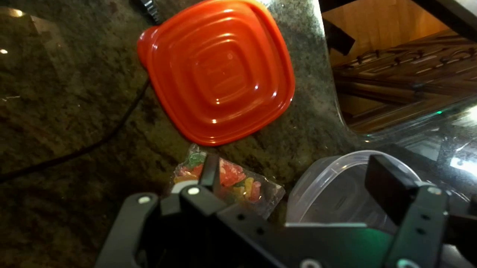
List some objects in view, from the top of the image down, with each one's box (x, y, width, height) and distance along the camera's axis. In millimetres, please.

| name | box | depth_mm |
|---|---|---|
| red plastic lid | [138, 0, 157, 146] | 319 |
| gummy candy bag | [173, 144, 112, 74] | 351 |
| clear plastic container | [286, 150, 135, 82] | 377 |

